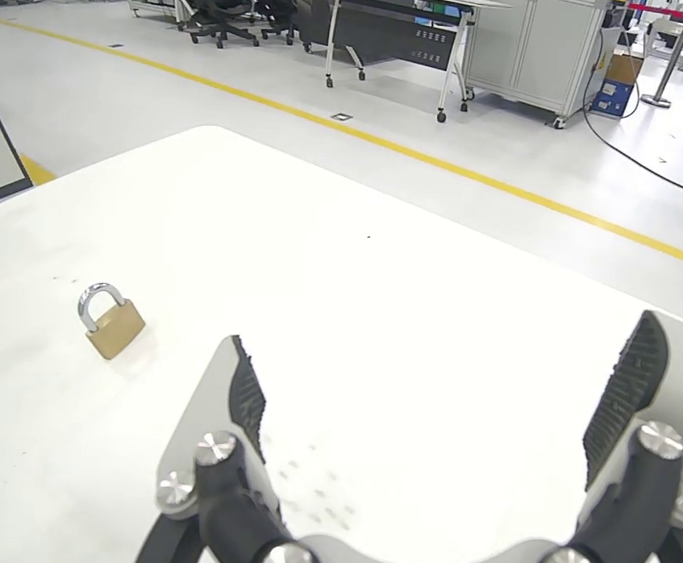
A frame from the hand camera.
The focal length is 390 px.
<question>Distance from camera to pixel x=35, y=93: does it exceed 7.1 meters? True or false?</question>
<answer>false</answer>
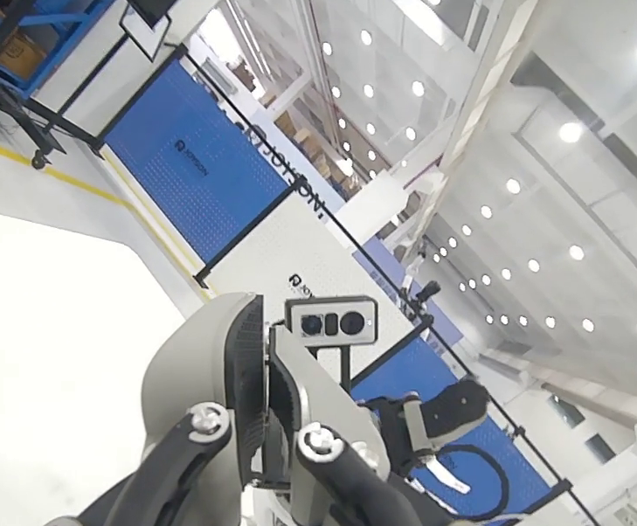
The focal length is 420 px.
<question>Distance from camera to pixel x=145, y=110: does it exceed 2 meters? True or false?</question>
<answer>true</answer>
